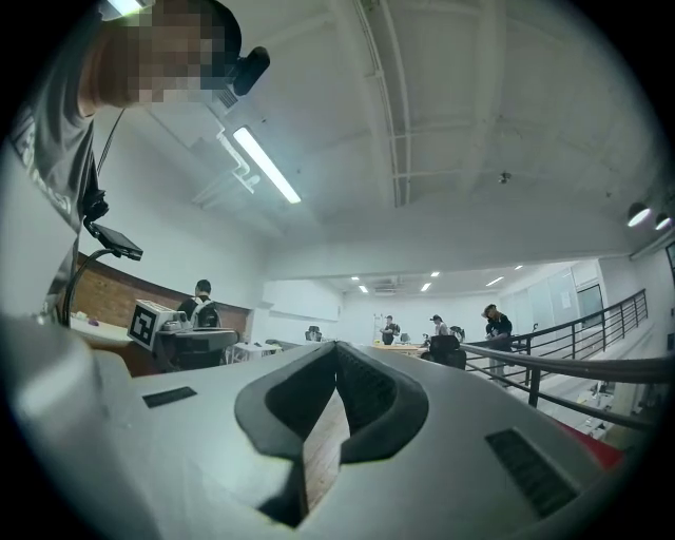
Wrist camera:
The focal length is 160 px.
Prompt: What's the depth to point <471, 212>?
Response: ~2.41 m

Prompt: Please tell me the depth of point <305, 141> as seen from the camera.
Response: ~1.85 m

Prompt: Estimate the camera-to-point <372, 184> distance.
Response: ~2.57 m

